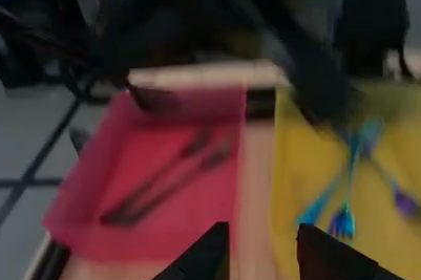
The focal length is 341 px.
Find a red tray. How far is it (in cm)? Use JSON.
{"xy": [91, 190], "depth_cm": 39.9}
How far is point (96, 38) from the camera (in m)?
0.170
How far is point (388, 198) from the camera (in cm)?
38.5
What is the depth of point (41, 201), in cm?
164.0
